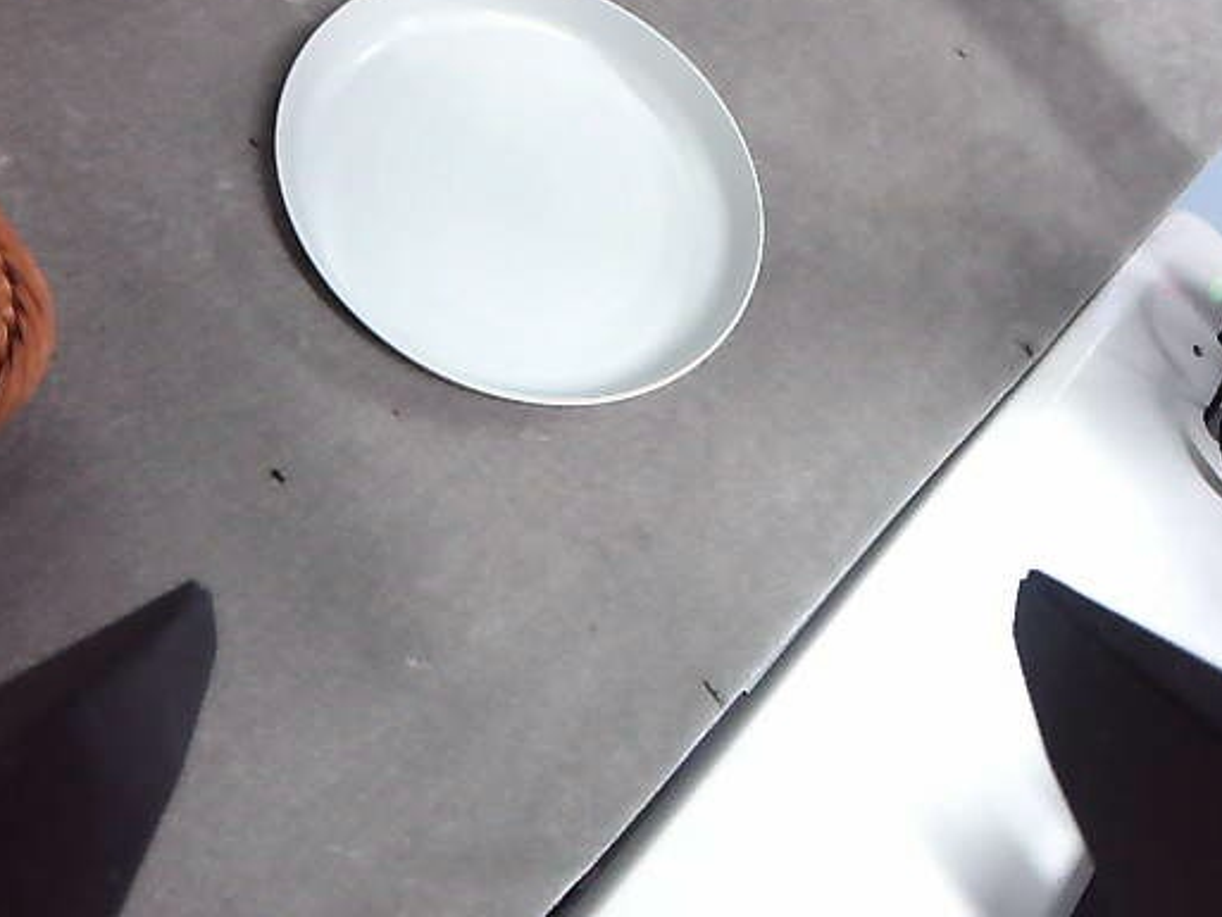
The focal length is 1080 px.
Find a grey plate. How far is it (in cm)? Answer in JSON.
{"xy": [518, 177], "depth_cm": 41.6}
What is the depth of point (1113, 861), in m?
0.102
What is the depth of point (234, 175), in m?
0.378
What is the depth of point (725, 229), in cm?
43.8
